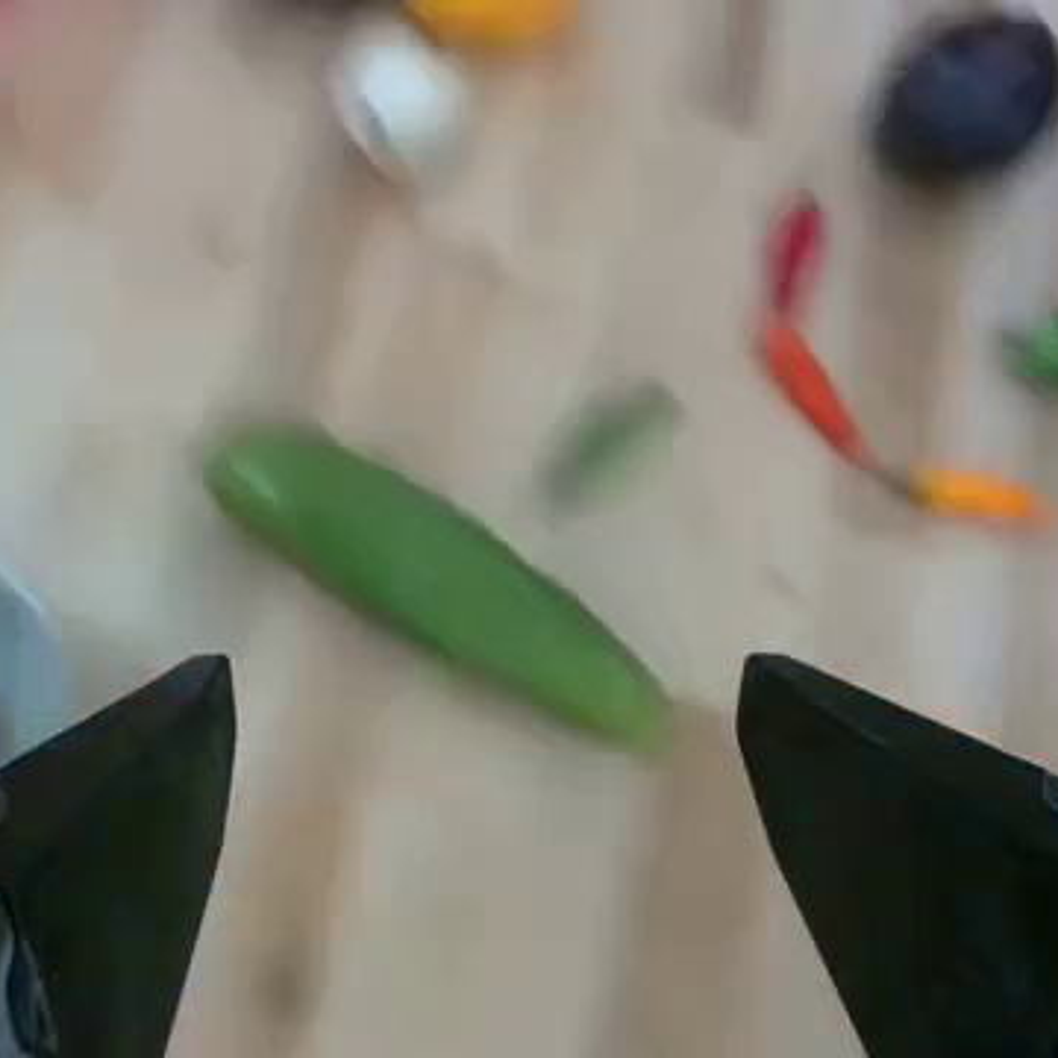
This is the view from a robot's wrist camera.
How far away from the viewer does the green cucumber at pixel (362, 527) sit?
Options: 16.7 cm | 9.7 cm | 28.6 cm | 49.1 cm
28.6 cm
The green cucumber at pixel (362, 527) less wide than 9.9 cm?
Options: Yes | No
Yes
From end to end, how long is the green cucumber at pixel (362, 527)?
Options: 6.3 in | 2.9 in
6.3 in
